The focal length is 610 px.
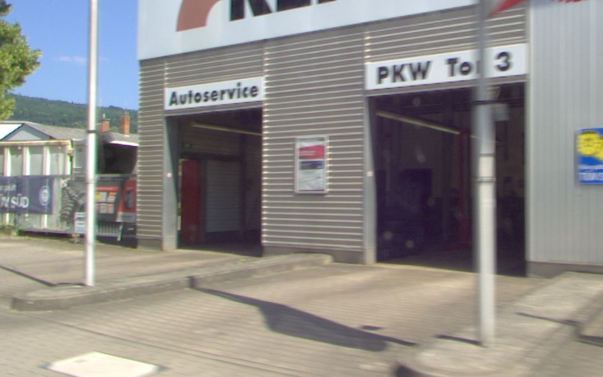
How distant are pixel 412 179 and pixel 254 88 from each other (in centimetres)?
1105

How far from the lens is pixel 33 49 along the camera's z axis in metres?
21.0

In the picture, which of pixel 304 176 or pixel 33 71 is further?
pixel 33 71

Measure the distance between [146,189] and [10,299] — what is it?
7.31 metres

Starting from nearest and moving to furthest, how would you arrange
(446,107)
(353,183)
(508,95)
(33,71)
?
(353,183) < (446,107) < (508,95) < (33,71)

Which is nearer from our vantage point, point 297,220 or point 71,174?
point 297,220

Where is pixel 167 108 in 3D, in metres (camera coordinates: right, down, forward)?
(-3.03, -1.76, 14.37)

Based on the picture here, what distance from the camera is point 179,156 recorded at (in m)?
14.8

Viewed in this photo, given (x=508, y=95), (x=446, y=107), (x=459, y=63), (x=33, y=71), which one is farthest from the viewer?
(x=33, y=71)

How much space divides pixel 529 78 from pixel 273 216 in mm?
5603

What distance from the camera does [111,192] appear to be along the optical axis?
1591 centimetres

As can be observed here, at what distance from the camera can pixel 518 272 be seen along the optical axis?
10183 mm

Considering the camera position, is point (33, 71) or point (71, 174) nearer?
point (71, 174)

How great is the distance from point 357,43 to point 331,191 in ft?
8.83

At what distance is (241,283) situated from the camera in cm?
914

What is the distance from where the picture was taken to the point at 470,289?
27.2 feet

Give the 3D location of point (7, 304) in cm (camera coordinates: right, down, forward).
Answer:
(-345, 131, 768)

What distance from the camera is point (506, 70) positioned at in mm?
9427

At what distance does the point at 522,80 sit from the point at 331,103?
12.1 feet

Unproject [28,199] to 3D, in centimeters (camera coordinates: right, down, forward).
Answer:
(-760, 29, 1815)

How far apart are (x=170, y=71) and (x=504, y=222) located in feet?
35.8

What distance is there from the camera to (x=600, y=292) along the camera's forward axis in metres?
7.18

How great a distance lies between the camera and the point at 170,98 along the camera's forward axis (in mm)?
14367
